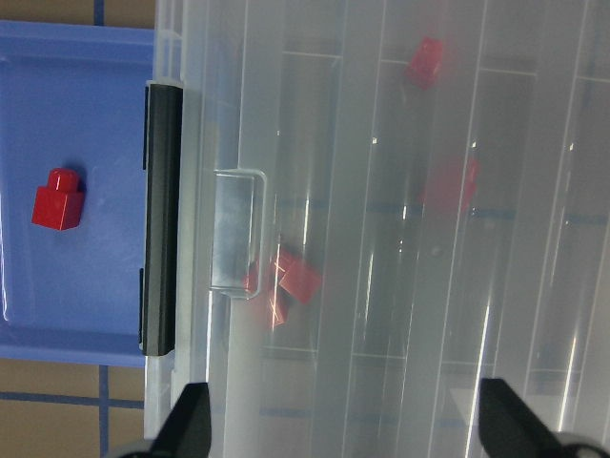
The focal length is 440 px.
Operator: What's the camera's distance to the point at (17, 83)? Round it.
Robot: I'd say 0.43 metres.
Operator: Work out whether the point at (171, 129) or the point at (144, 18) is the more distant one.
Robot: It's the point at (144, 18).
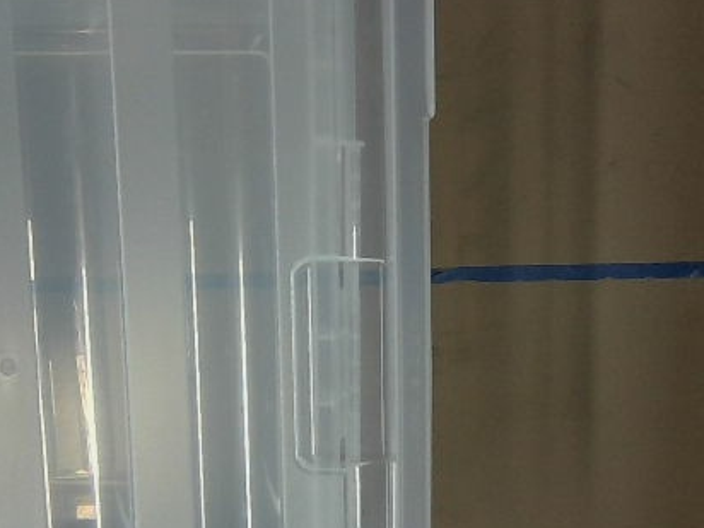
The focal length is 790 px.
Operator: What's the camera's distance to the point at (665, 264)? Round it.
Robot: I'd say 0.48 metres.
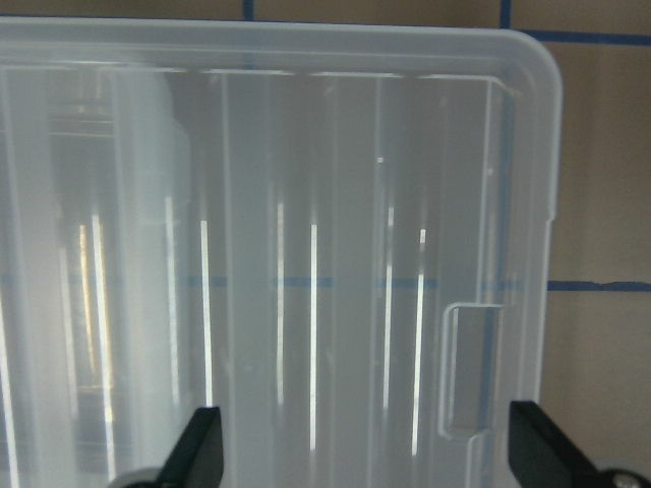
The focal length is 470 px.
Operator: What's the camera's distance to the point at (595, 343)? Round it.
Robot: I'd say 0.48 metres.
